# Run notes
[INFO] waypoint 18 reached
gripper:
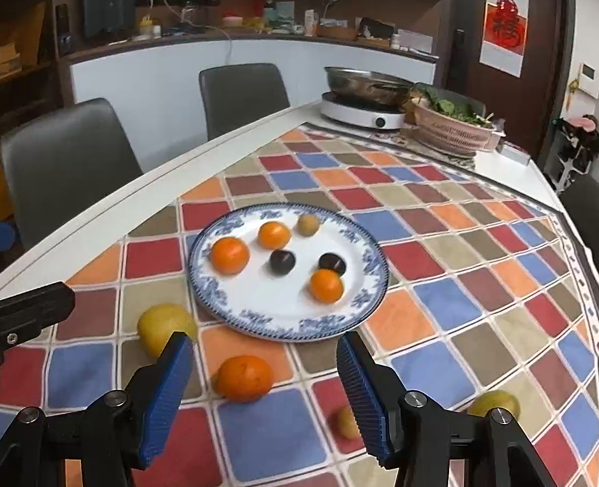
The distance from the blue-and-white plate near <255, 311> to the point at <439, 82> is 208 cm.
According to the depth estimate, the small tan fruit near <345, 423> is 20 cm from the camera.
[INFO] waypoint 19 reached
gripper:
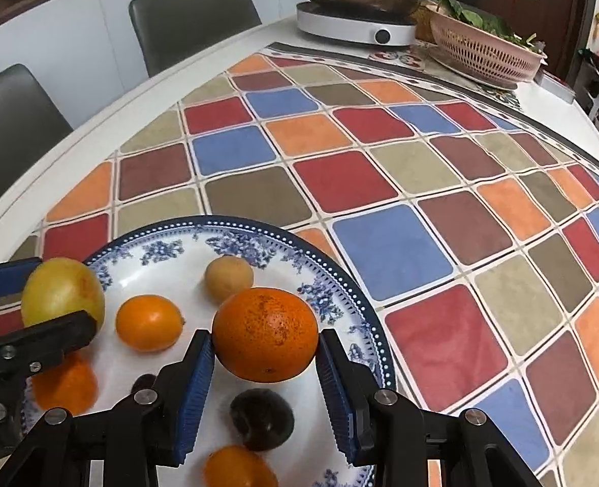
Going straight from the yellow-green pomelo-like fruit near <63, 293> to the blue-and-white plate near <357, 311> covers 15 cm.
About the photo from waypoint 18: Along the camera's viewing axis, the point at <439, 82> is 173 cm out.
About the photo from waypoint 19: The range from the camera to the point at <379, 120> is 32 cm.
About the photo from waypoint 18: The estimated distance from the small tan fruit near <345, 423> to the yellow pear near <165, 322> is 15 cm.
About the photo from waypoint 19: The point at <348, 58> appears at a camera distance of 45 cm.
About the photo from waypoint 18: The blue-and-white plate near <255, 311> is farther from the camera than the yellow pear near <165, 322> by 6 cm.
